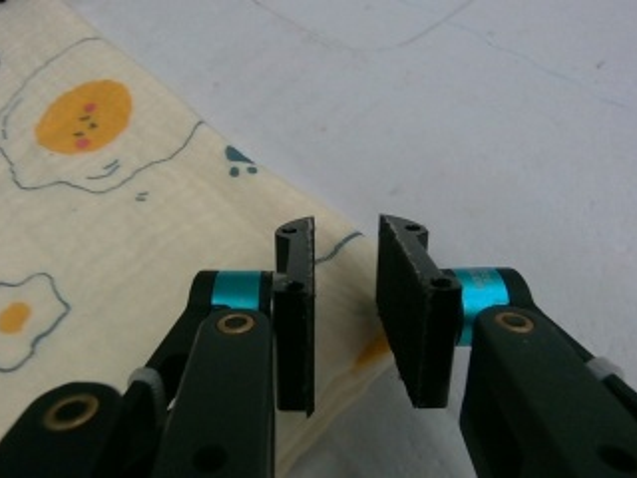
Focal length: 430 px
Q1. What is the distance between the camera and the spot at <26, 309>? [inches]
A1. roughly 4.9 in

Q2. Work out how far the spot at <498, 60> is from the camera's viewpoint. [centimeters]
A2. roughly 15.3 cm

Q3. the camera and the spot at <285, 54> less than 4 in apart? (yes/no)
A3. no

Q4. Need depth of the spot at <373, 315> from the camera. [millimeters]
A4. roughly 97 mm

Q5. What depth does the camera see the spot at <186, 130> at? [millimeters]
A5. roughly 154 mm

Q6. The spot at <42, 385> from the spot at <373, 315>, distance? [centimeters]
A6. roughly 8.6 cm

